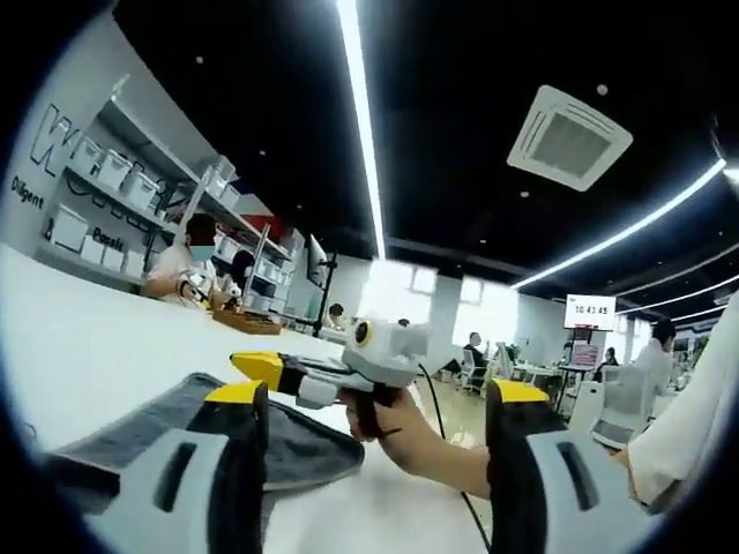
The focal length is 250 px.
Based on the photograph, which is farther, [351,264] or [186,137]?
[351,264]

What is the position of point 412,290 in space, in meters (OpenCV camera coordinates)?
(0.914, 0.324, 5.699)

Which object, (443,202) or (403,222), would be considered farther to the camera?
(403,222)

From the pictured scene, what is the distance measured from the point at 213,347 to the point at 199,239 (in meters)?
1.00

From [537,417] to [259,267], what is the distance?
394.5cm

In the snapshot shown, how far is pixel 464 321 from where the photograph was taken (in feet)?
17.54

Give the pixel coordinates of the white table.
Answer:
(81, 334)

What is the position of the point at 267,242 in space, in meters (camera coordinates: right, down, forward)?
(-1.747, -0.550, 3.704)

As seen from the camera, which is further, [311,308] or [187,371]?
[311,308]

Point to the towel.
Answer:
[173, 421]

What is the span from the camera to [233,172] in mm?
2430

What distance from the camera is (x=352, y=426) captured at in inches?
8.29

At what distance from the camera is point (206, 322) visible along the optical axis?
0.83 metres

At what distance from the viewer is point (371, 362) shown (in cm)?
22.6

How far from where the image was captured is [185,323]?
652 mm

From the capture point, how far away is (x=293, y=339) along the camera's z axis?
1.27m

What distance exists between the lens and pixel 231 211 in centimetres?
257.3

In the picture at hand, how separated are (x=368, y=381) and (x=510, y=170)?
2743mm

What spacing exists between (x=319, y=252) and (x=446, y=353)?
13.834 feet
